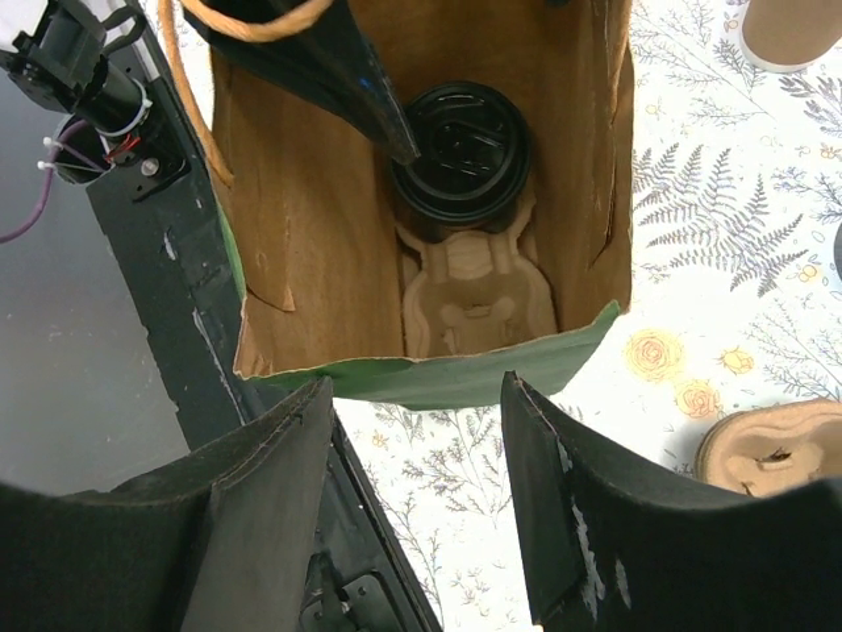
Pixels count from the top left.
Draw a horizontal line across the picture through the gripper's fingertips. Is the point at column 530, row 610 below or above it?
The point at column 530, row 610 appears below the gripper's fingertips in the picture.

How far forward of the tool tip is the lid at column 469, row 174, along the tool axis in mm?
194 millimeters ahead.

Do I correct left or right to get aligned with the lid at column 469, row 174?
For the lid at column 469, row 174, it's right.

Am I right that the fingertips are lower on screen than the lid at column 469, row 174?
Yes.

